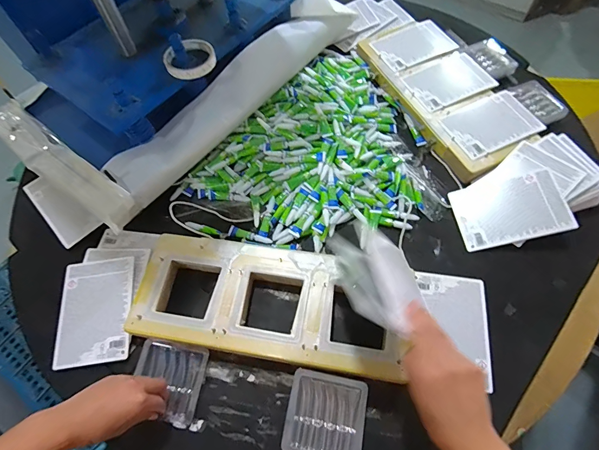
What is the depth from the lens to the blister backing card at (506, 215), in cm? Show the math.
Edges: (458, 225), (565, 200)
Physical size parallel to the image plane ≈ 19.2 cm
Apparent size = sqrt((565 - 458)^2 + (225 - 200)^2) = 110 px
Focal length ≈ 350 px
Distance = focal length * physical size / apparent size = 350 * 19.2 / 110 = 61.1 cm
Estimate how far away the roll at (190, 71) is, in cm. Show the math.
Edges: (162, 59), (217, 60)
Physical size parallel to the image plane ≈ 9.7 cm
Apparent size = sqrt((217 - 162)^2 + (60 - 59)^2) = 55 px
Distance = focal length * physical size / apparent size = 350 * 9.7 / 55 = 61.7 cm
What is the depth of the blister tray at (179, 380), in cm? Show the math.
Edges: (196, 348), (174, 427)
Physical size parallel to the image plane ≈ 12.1 cm
Apparent size = sqrt((196 - 174)^2 + (427 - 348)^2) = 82 px
Distance = focal length * physical size / apparent size = 350 * 12.1 / 82 = 51.6 cm
